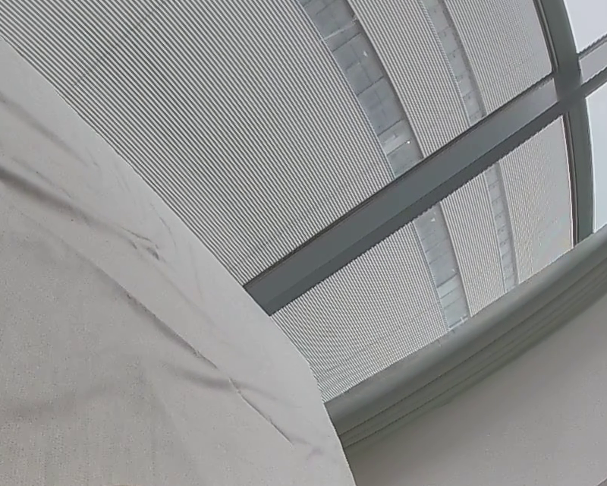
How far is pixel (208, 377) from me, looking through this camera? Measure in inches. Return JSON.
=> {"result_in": 21.8}
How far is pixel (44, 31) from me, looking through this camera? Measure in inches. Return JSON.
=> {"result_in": 35.3}
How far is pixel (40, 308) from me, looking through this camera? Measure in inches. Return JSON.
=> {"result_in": 11.7}
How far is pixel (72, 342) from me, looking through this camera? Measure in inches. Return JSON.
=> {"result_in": 12.3}
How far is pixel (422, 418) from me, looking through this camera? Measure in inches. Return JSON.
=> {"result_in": 77.5}
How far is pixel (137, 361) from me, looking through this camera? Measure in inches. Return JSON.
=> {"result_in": 15.5}
